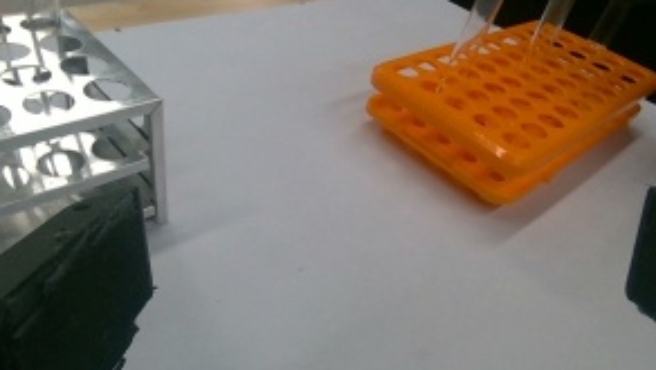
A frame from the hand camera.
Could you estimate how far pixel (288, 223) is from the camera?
0.273 meters.
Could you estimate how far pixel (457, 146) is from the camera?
0.320 meters.
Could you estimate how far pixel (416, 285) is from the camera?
0.252 meters.
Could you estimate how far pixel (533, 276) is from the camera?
0.271 meters.
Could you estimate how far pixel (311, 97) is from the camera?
0.381 meters.
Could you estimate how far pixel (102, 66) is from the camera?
0.225 meters.
